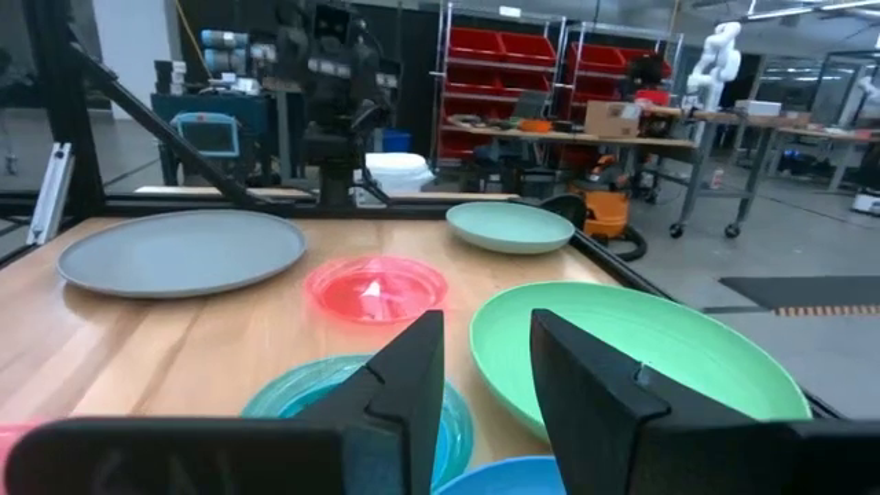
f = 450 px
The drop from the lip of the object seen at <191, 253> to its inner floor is 1.6 centimeters.
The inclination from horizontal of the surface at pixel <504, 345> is 29 degrees.
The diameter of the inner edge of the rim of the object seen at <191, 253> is 24.2 centimeters.
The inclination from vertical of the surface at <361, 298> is 89 degrees.
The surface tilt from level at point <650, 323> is 38 degrees.
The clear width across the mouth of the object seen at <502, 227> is 18.4 centimeters.
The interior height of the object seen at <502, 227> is 2.2 centimeters.
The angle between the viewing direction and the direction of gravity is 69 degrees.
